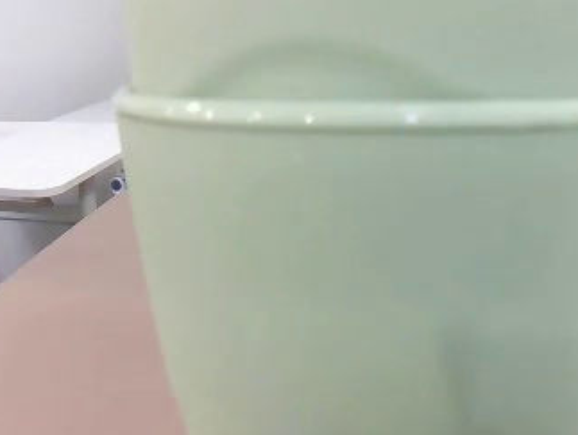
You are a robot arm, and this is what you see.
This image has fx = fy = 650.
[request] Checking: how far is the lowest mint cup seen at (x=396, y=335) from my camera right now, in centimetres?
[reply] 6.8
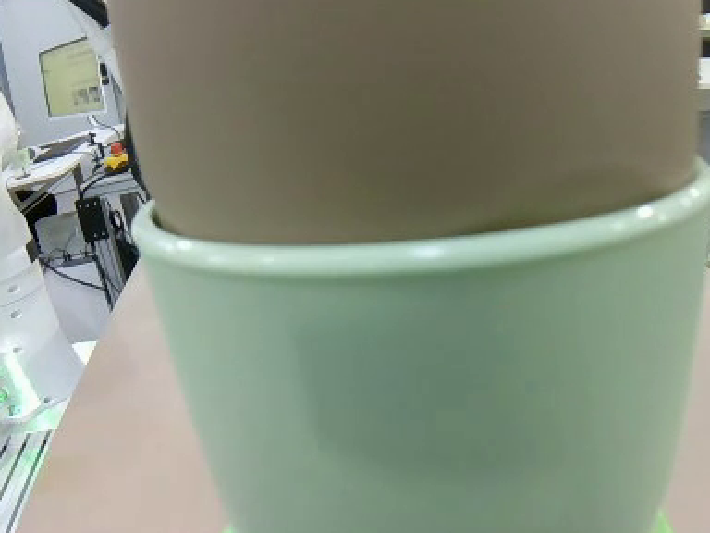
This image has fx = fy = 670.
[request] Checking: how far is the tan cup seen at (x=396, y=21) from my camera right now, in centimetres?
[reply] 5.2
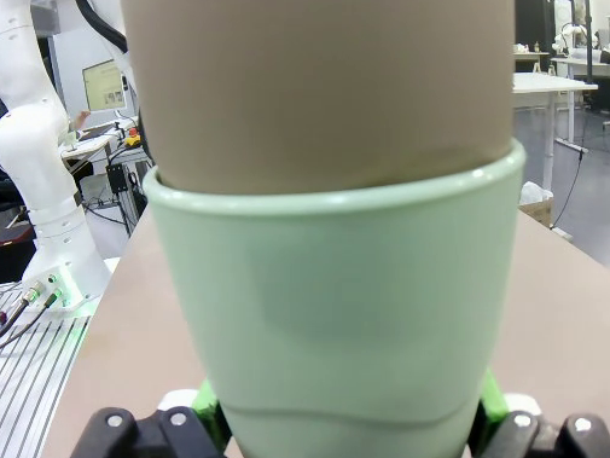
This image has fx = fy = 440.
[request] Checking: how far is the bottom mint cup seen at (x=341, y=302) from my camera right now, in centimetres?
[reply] 6.3
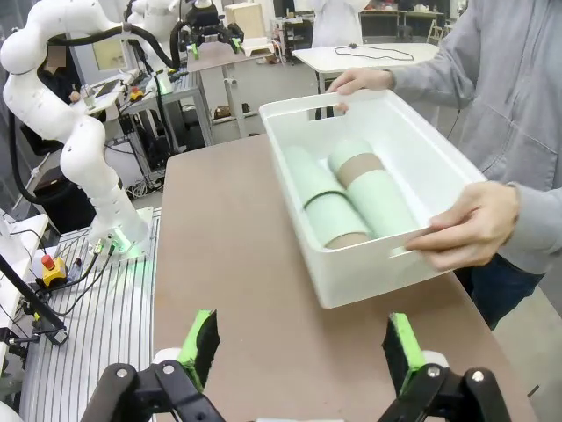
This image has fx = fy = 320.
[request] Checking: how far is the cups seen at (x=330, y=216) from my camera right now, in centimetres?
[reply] 49.5
